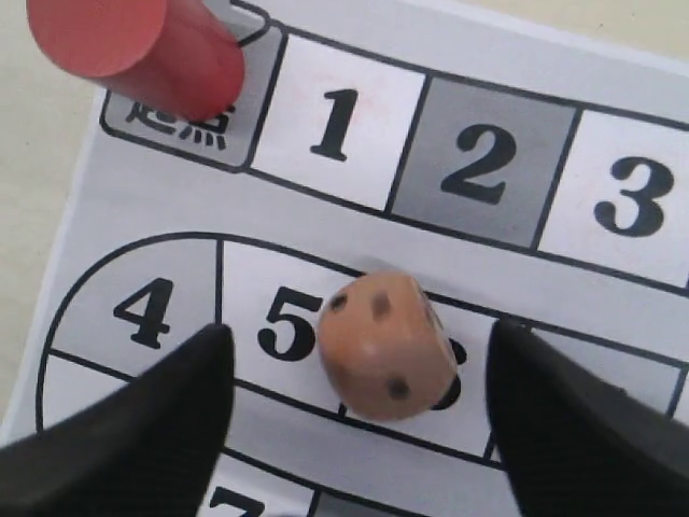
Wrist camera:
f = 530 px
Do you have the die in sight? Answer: Yes
